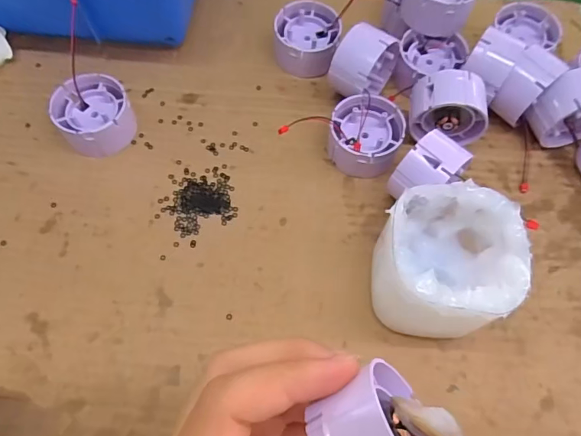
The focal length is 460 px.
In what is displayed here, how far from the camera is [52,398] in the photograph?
23.7 cm

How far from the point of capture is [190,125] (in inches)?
12.15

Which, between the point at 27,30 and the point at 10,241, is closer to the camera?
the point at 10,241

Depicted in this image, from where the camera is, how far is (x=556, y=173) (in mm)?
300

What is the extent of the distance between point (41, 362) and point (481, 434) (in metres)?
0.233

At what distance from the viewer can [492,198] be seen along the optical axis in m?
0.221

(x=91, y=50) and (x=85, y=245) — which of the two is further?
(x=91, y=50)

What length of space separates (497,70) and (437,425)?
8.97 inches

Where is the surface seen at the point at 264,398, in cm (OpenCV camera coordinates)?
(-0.8, 5.6, 14.1)

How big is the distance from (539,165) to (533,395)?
0.480 feet

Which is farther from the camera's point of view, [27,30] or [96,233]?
[27,30]

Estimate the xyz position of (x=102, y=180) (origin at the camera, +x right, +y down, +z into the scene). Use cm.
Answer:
(-11.9, -2.4, 29.0)

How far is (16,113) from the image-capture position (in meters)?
0.308

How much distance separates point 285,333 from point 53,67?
0.817 ft

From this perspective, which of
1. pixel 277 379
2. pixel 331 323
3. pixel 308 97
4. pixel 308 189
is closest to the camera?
pixel 277 379

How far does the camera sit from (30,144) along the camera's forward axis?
0.298 meters

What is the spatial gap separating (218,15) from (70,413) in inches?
11.18

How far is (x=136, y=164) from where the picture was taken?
29.5 centimetres

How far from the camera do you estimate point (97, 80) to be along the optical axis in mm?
293

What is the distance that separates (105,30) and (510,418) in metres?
0.337

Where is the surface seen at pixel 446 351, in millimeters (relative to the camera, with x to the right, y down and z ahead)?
(85, 73, 250)

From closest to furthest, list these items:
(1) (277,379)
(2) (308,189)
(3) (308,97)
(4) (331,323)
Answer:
(1) (277,379) → (4) (331,323) → (2) (308,189) → (3) (308,97)

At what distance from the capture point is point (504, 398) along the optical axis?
241 millimetres
